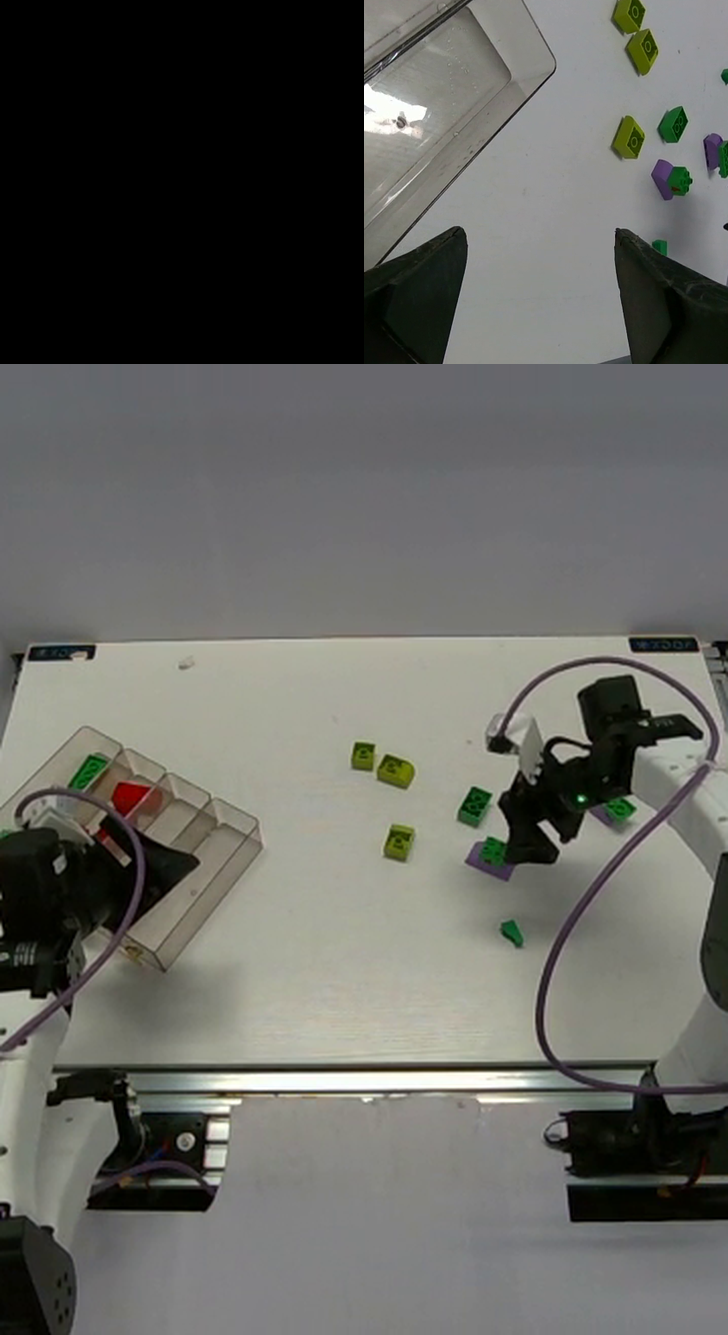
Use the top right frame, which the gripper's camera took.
Q1. Looking at the image, is the tray at (412, 116) situated on the gripper's left or right?
Options: right | left
A1. left

Q2. would 5.2 centimetres of forward travel leave the gripper short of the tray at (412, 116)
Options: Yes | No
A2. Yes

